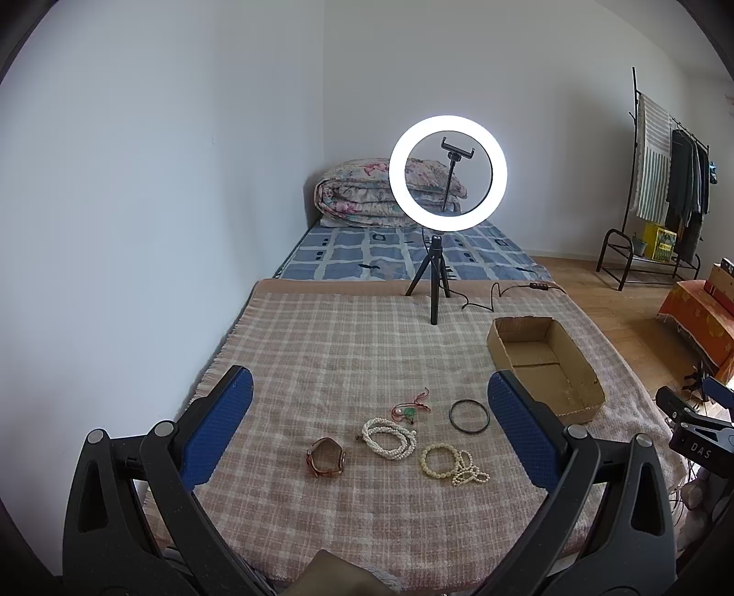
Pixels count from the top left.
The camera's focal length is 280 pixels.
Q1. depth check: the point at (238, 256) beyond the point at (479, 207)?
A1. yes

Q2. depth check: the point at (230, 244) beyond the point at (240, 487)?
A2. yes

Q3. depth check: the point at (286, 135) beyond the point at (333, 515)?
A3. yes

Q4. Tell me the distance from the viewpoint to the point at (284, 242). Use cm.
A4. around 102.9cm

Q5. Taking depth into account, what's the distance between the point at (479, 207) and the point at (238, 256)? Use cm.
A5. around 59.0cm

